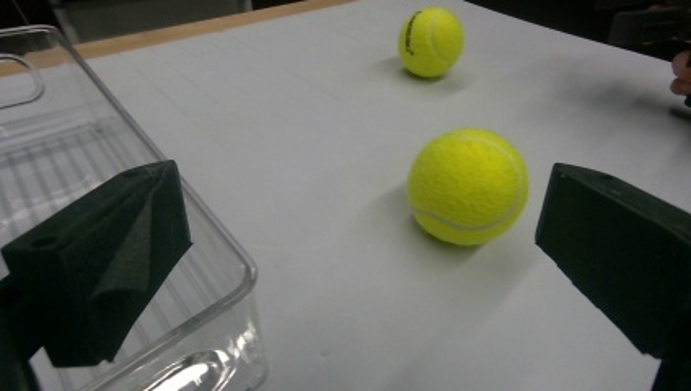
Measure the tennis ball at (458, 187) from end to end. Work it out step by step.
Physical span ≈ 6.1 cm
Endpoints: (408, 187), (527, 187)
Apparent span = 527 - 408 = 119 px
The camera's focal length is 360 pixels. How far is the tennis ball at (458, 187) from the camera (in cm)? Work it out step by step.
Distance from the camera = focal length * physical span / apparent span = 360 * 6.1 / 119 = 18.5 cm
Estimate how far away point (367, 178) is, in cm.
25.5
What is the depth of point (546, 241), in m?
0.09
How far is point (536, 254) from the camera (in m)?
0.21
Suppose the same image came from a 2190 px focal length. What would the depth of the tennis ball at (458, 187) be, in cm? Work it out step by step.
Distance from the camera = focal length * physical span / apparent span = 2190 * 6.1 / 119 = 112.3 cm
